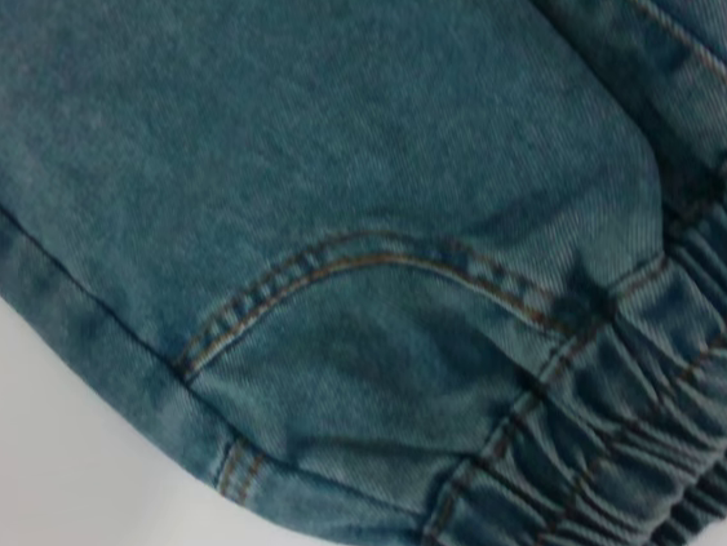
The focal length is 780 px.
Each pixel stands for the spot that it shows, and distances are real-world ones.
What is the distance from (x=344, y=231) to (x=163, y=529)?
0.099 meters

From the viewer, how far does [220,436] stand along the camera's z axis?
21.9 centimetres

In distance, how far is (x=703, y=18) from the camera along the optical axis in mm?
197

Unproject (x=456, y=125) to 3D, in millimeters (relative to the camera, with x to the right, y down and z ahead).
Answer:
(25, -40, 212)

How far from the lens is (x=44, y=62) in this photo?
0.237 m

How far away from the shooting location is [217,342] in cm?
21.9

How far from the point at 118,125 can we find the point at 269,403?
0.093m

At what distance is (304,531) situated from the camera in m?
0.213

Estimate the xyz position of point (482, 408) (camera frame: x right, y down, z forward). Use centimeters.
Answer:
(3.2, 3.6, 20.9)

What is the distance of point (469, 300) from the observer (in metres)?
0.209

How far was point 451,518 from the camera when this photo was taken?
20.5 cm

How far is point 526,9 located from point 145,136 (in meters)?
0.113

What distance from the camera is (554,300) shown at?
203 millimetres

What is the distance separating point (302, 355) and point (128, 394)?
0.177 ft

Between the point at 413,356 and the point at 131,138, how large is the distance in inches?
4.07

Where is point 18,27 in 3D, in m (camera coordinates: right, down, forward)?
(-0.105, -0.075, 0.241)

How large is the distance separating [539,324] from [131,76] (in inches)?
5.40

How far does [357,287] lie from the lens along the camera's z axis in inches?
8.53
